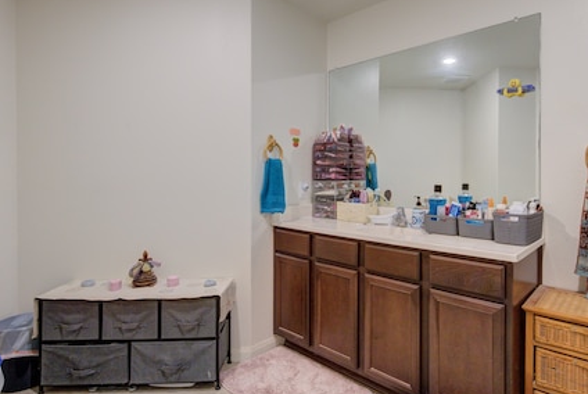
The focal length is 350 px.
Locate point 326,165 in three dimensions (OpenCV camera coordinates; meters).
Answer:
(0.29, -0.26, 2.83)

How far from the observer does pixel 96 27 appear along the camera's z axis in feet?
8.18

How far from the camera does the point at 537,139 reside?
1.82m

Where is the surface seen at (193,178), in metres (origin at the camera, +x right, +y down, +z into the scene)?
(-0.69, -0.14, 2.55)

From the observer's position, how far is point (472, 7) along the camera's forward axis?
2.03 metres

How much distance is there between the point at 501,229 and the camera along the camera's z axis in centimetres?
170

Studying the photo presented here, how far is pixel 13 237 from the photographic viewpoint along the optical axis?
2.59 meters

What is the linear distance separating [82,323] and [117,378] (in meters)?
0.39

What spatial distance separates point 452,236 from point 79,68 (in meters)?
2.68

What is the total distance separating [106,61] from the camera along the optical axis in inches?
98.8

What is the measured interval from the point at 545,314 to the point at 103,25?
314 cm

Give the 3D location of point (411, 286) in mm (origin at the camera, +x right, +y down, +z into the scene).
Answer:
(648, 481, 1857)

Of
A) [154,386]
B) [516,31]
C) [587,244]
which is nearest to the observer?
[587,244]

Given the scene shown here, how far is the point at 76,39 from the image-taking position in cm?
250

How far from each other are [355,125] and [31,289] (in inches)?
102

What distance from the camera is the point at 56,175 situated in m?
2.57

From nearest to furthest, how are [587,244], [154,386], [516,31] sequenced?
[587,244] < [516,31] < [154,386]

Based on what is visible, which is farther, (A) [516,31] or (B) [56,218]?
(B) [56,218]

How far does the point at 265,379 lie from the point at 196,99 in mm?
1930

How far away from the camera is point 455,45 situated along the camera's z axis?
214 centimetres

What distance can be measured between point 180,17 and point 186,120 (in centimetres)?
72

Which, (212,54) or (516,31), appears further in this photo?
(212,54)

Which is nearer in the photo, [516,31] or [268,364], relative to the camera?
[516,31]
